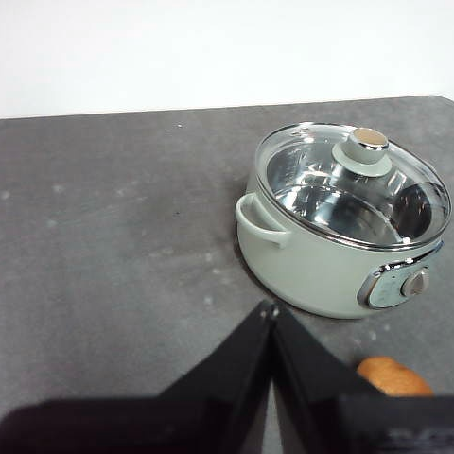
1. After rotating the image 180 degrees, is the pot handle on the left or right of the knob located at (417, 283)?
Right.
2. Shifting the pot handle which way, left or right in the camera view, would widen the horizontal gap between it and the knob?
Left.
